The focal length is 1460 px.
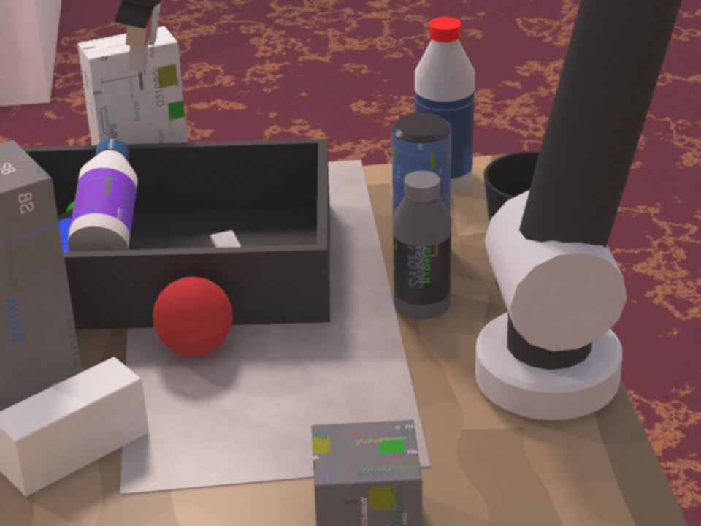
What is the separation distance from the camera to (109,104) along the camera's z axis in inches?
54.56

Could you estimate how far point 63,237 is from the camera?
4.275 ft

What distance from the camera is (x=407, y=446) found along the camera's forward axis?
1024mm

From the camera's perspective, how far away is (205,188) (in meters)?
1.419

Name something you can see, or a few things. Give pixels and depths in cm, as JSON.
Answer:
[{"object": "bottle", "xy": [421, 249], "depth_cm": 123.4}]

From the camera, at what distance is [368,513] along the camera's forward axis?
1.009m

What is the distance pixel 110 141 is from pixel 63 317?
0.739ft

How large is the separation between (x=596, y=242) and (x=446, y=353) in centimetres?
19.5

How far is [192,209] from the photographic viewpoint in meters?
1.431

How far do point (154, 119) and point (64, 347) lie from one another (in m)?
0.314

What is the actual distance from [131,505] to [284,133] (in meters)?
2.000

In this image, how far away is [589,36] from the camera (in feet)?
3.339

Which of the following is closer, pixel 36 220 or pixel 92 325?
pixel 36 220

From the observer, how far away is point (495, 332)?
1.196 m

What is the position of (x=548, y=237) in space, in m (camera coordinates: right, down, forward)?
(0.148, -0.019, 1.093)

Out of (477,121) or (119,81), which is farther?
(477,121)

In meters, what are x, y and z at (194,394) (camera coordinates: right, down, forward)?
(-0.127, 0.108, 1.192)

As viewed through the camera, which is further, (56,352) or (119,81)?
(119,81)
